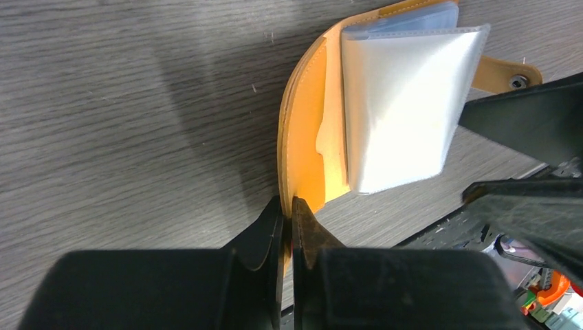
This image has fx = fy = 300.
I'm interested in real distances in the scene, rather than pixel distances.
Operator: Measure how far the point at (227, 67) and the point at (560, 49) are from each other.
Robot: 30.1 centimetres
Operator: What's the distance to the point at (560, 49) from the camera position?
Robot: 25.7 centimetres
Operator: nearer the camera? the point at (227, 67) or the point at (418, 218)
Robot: The point at (227, 67)
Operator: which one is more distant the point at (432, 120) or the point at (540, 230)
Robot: The point at (432, 120)
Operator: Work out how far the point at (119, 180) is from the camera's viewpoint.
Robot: 12.0 centimetres
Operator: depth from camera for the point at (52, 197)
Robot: 11.0 centimetres
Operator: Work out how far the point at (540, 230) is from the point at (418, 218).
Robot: 16.4 centimetres
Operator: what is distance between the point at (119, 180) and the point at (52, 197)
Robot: 2.3 centimetres
